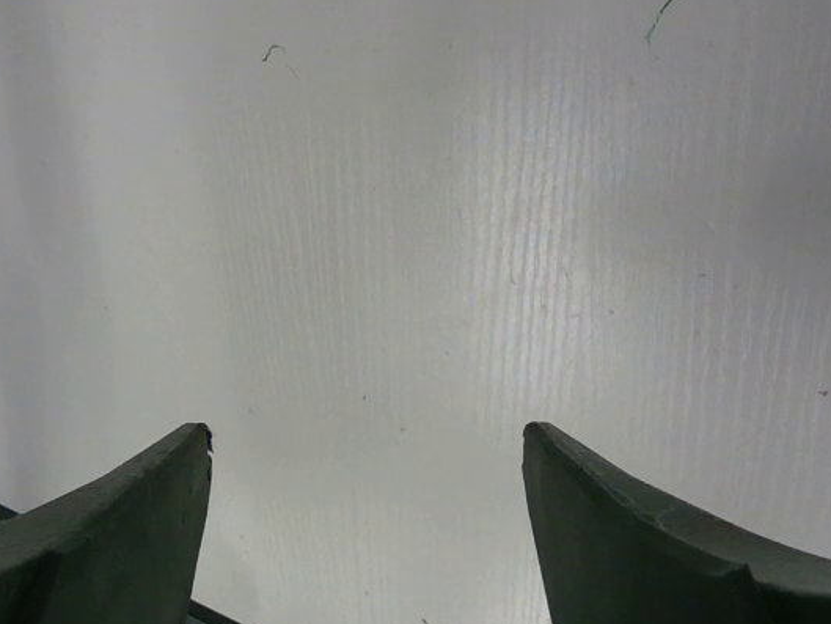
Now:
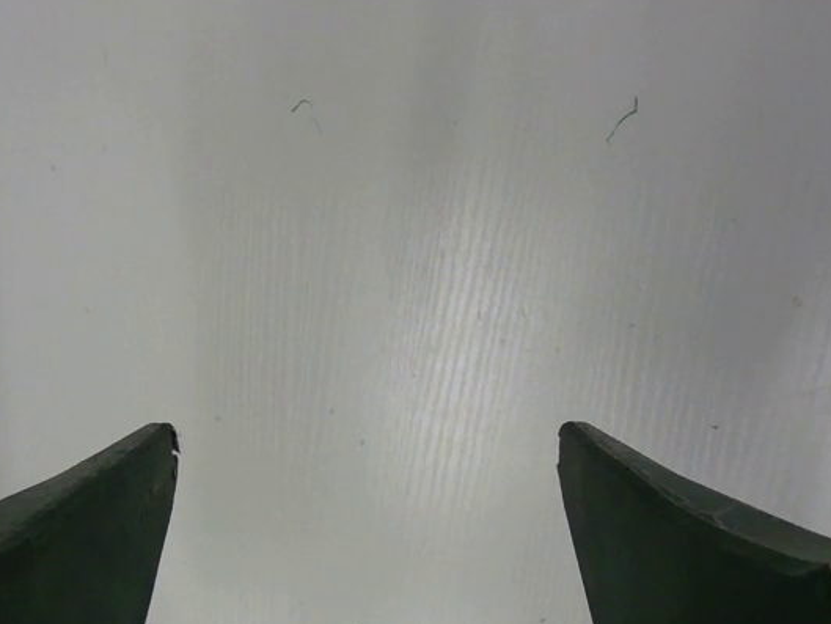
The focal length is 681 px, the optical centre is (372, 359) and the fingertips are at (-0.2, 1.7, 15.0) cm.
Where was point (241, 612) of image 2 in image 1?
[310, 600]
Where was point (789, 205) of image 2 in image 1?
out of view
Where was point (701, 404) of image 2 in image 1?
[803, 365]
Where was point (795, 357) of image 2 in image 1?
out of view
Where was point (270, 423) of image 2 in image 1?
[306, 413]
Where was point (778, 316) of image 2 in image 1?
out of view
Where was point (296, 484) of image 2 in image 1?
[341, 475]
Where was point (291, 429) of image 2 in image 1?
[327, 419]
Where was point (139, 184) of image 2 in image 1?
[127, 169]
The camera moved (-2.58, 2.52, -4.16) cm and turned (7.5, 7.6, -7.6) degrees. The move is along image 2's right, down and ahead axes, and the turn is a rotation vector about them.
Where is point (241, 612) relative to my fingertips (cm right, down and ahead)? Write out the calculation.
Same point in image 1: (310, 600)
Lens distortion: small
Without the rotation = (310, 600) rotated by (-7.5, -7.6, 7.6) degrees = (170, 696)
Disparity in y = 696 - 612 = 84 px
Pixels from centre = 696 - 359 = 337 px
Depth = (focal length · move down - pixels from centre · move ahead) / disparity = (681 · 2.52 - 337 · (-4.16)) / 84 = (1716.12 - (-1401.92)) / 84 = 3118.04 / 84 = 37.1 cm
Right of the camera = (x - centre x) · depth / focal length = (241 - 372) · 37.1 / 681 = -7.1 cm
Down from the camera = (y - centre y) · depth / focal length = (612 - 359) · 37.1 / 681 = 13.8 cm
From the fingertips = (right, down, depth) - fingertips = (-7.1, 13.8, 37.1) - (-0.2, 1.7, 15.0) = (-6.9, 12.1, 22.1) cm
Between the fingers? no
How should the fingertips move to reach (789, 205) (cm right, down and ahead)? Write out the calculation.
Same point in image 1: out of view, so can't triangulate
Estimated depth ≈ 21.6 cm
Right of the camera ≈ 13.4 cm
Down from the camera ≈ -4.9 cm
From the fingertips = (right, down, depth) - fingertips = (13.4, -4.9, 21.6) - (-0.2, 1.7, 15.0) = (13.6, -6.6, 6.6) cm
Between the fingers? no
